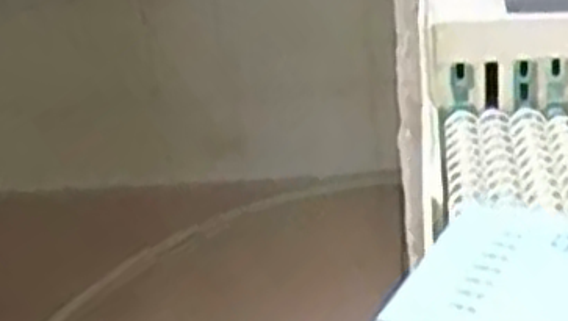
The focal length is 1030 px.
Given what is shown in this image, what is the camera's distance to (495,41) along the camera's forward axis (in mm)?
1137

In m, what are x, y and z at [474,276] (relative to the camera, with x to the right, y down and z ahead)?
(0.062, 0.038, 0.335)

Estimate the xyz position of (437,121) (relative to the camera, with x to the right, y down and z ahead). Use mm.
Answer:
(173, -44, 1155)

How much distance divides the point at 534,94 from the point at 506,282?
845 mm

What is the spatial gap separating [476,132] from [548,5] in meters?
0.16

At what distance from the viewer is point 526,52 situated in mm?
1134

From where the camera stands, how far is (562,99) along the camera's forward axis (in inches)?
45.01

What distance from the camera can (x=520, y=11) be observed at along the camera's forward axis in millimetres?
1121

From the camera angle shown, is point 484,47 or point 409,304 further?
point 484,47

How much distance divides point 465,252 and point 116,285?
104.40 inches

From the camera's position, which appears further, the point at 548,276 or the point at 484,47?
the point at 484,47

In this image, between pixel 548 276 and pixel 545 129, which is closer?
pixel 548 276

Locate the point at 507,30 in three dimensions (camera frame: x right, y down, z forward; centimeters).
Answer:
(24.8, -14.4, 113.3)

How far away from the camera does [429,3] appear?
1181 mm

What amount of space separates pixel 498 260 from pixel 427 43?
0.83m

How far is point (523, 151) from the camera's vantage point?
1058 mm

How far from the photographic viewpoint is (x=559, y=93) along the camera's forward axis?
114.3cm

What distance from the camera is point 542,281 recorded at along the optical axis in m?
0.33

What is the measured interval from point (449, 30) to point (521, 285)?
2.749 ft

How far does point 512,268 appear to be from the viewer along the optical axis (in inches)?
13.41
